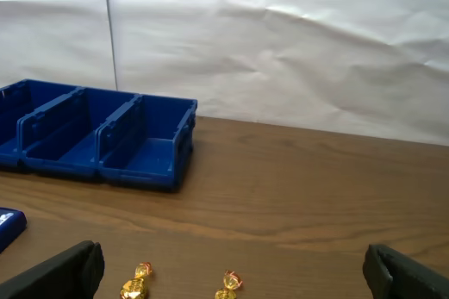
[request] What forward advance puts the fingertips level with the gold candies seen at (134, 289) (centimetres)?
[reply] 8.9
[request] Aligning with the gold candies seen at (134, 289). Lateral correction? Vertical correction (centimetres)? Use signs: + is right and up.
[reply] (-9.3, -14.6)
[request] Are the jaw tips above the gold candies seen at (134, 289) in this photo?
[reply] yes
